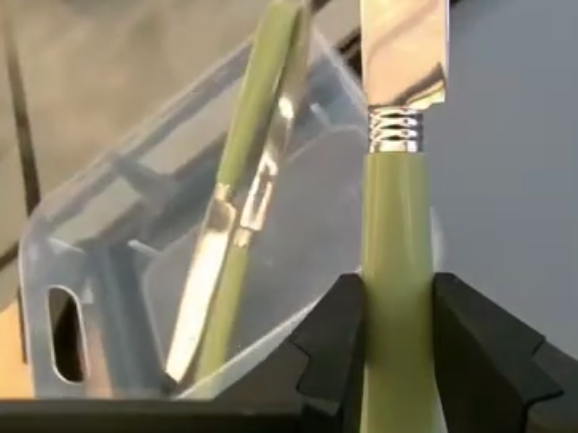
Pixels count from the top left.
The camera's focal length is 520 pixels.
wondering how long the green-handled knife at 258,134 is ~7.5 inches
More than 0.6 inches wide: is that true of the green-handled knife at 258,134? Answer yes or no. yes
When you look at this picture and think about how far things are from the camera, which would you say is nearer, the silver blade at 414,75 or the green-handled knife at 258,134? the silver blade
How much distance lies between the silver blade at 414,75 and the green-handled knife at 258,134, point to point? ~6.5 inches
